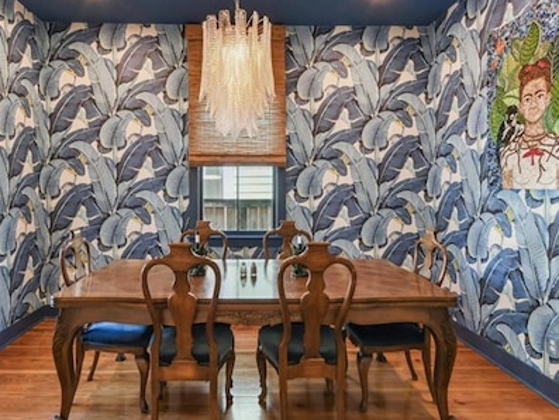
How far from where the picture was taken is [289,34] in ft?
12.9

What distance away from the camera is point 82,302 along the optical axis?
1.94m

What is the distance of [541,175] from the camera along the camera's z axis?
266 centimetres

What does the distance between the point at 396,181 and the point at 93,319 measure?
3083 millimetres

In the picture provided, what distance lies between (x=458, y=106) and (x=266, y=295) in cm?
253

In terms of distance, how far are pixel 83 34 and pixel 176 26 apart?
0.89m

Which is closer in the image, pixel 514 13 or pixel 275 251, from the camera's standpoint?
pixel 514 13

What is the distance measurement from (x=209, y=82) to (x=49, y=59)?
235cm

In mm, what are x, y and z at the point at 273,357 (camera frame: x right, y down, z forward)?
(-40, 752, 2131)

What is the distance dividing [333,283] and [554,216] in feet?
4.64

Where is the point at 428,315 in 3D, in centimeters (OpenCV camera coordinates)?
(73, 52, 214)

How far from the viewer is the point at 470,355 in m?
3.31

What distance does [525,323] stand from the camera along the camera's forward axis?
9.33 feet

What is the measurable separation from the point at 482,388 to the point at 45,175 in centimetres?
393

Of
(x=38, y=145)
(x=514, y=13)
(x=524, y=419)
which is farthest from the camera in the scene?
(x=38, y=145)

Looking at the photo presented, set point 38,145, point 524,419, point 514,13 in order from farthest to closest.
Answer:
point 38,145, point 514,13, point 524,419

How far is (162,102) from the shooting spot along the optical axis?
3.80m

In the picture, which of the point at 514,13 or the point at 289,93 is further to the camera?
the point at 289,93

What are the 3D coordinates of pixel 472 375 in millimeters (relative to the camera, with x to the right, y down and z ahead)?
(1297, 1122, 2973)

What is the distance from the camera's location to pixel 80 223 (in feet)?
12.4

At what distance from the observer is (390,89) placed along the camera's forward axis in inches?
160

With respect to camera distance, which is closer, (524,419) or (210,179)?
(524,419)

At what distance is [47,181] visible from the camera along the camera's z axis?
372 cm
